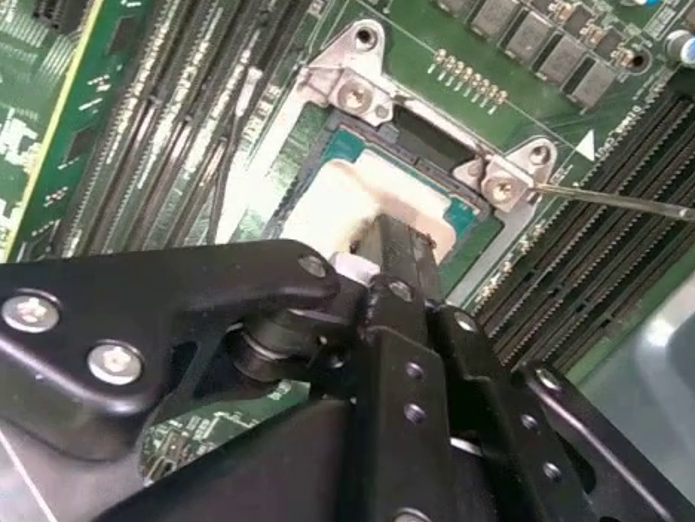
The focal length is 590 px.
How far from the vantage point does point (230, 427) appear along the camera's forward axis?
213mm

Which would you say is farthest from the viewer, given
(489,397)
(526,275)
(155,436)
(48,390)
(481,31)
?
(155,436)

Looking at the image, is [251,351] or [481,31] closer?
[251,351]

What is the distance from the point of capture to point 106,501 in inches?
2.44

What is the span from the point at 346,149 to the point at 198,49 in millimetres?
46

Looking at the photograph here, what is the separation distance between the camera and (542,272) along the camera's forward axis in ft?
0.578

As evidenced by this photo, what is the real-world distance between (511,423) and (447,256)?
0.290 feet

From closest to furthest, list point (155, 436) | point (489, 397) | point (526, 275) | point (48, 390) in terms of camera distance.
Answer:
point (48, 390) → point (489, 397) → point (526, 275) → point (155, 436)

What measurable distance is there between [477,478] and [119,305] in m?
0.056

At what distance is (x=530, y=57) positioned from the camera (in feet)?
0.495

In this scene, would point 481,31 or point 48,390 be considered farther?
point 481,31

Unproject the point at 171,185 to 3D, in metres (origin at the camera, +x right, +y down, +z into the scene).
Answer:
(-0.050, -0.022, 0.169)

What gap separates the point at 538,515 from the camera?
74mm

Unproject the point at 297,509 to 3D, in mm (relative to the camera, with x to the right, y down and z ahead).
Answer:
(-6, 28, 65)

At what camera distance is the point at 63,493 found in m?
0.061

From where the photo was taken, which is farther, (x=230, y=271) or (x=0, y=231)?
(x=0, y=231)

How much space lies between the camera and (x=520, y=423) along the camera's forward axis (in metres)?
0.092

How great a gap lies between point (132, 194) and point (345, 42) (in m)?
0.073

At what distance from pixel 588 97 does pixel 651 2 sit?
0.024 metres

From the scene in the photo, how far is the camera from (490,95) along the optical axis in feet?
0.515

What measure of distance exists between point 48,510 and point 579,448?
0.087 meters

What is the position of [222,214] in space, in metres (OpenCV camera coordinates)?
(-0.037, -0.013, 0.174)

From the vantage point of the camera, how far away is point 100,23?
125 mm
